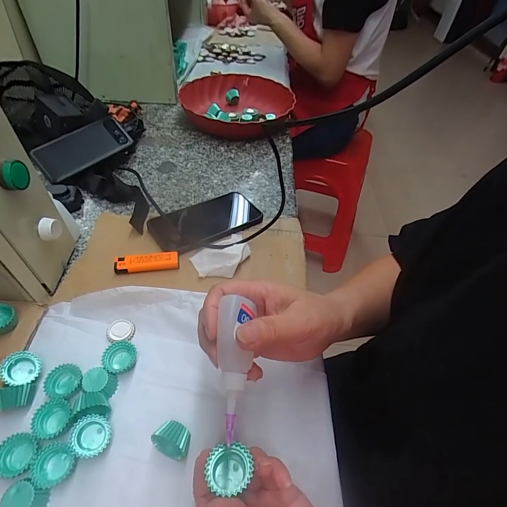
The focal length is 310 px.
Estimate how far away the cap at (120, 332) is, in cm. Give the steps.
Edge pixels: (106, 331), (135, 331)
Physical span ≈ 3.1 cm
Span in pixels = 135 - 106 = 29 px
Depth = focal length * physical span / span in pixels = 310 * 3.1 / 29 = 33.1 cm
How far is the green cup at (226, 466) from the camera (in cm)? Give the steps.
Edge pixels: (232, 442), (232, 497)
Physical span ≈ 3.8 cm
Span in pixels = 497 - 442 = 55 px
Depth = focal length * physical span / span in pixels = 310 * 3.8 / 55 = 21.4 cm
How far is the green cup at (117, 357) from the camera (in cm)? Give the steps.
Edge pixels: (101, 357), (137, 357)
Physical span ≈ 3.6 cm
Span in pixels = 137 - 101 = 36 px
Depth = focal length * physical span / span in pixels = 310 * 3.6 / 36 = 31.0 cm
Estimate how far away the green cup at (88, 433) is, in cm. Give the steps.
Edge pixels: (90, 414), (90, 458)
Physical span ≈ 3.8 cm
Span in pixels = 458 - 414 = 44 px
Depth = focal length * physical span / span in pixels = 310 * 3.8 / 44 = 26.8 cm
